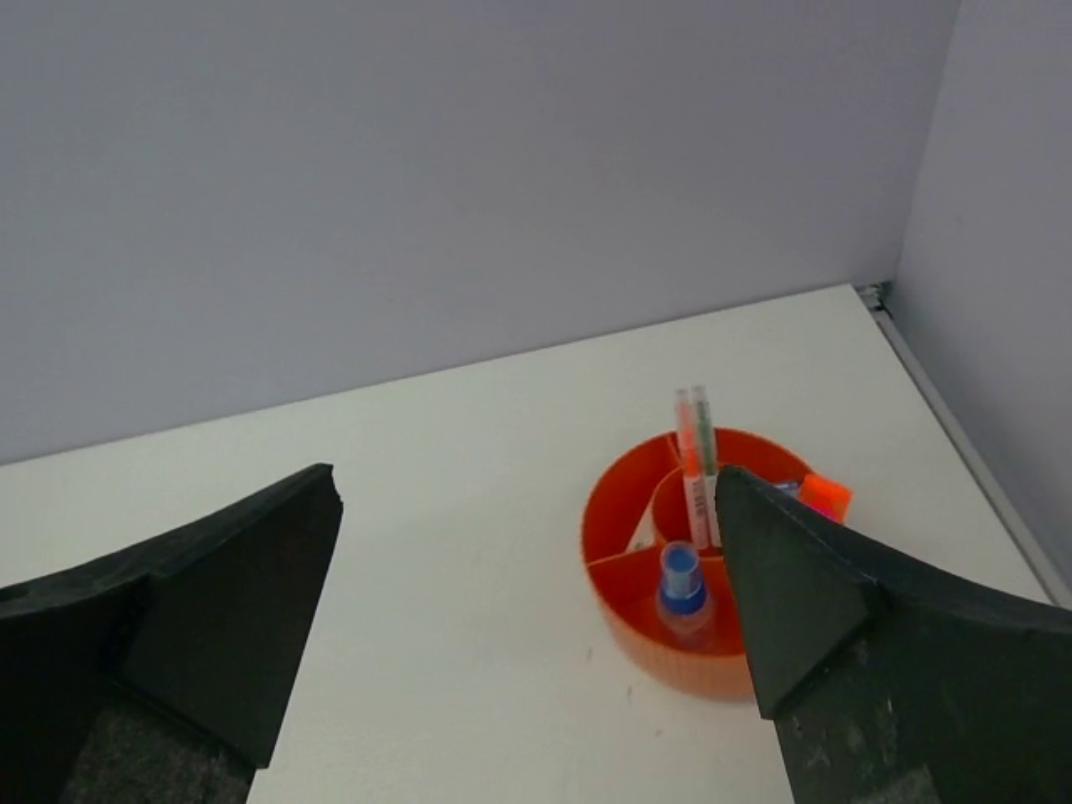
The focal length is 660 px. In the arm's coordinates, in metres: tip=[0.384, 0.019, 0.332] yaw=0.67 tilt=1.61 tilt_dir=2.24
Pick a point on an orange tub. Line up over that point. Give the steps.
Orange tub: pixel (669, 647)
Spot straight below the gripper: (661, 789)
Error right in the picture ≈ 0.017 m
Error up in the picture ≈ 0.048 m
Picture right, in the arm's axes = (cos(yaw), sin(yaw)) = (cos(0.67), sin(0.67)) = (0.784, 0.621)
Picture up, in the arm's axes = (-sin(yaw), cos(yaw)) = (-0.621, 0.784)
Move = error right × picture right + error up × picture up = 0.017 × (0.784, 0.621) + 0.048 × (-0.621, 0.784) = (-0.016, 0.048) m
Goal = tip + move = (0.384, 0.019) + (-0.016, 0.048) = (0.368, 0.067) m
Length of the move = √((-0.016)² + 0.048²) = 0.051 m
Lined up to begin with (within 0.02 m)? 0.051 ≥ 0.02, so no
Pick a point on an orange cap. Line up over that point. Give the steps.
Orange cap: pixel (824, 493)
Spot straight below the gripper: (661, 789)
Error right in the picture ≈ 0.112 m
Error up in the picture ≈ 0.118 m
Picture right, in the arm's axes = (cos(yaw), sin(yaw)) = (cos(0.67), sin(0.67)) = (0.784, 0.621)
Picture up, in the arm's axes = (-sin(yaw), cos(yaw)) = (-0.621, 0.784)
Move = error right × picture right + error up × picture up = 0.112 × (0.784, 0.621) + 0.118 × (-0.621, 0.784) = (0.015, 0.162) m
Goal = tip + move = (0.384, 0.019) + (0.015, 0.162) = (0.399, 0.181) m
Length of the move = √(0.015² + 0.162²) = 0.163 m
Lined up to begin with (within 0.02 m)? 0.163 ≥ 0.02, so no
